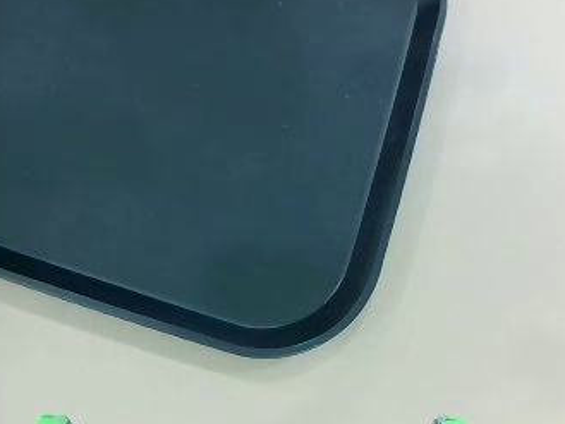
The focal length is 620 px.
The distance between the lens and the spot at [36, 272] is 28.5 cm.
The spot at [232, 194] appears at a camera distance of 31.2 cm.
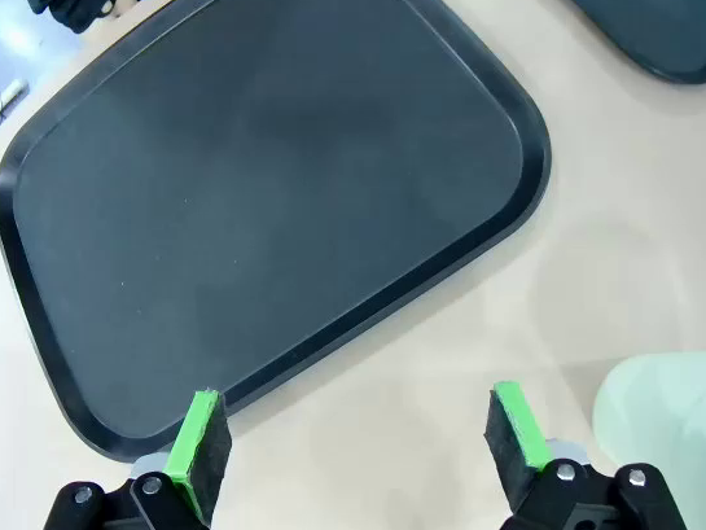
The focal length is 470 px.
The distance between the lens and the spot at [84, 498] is 8.2 cm.
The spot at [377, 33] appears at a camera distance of 27.5 cm.
